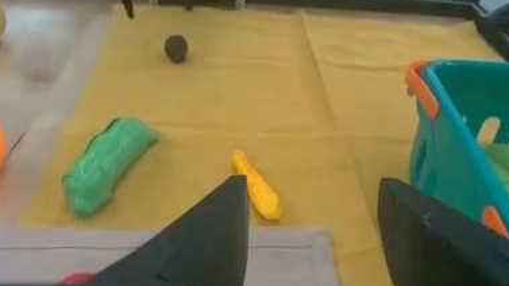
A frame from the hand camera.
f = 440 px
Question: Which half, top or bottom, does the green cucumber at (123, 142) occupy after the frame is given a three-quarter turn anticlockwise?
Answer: top

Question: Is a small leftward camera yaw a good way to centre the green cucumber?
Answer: yes

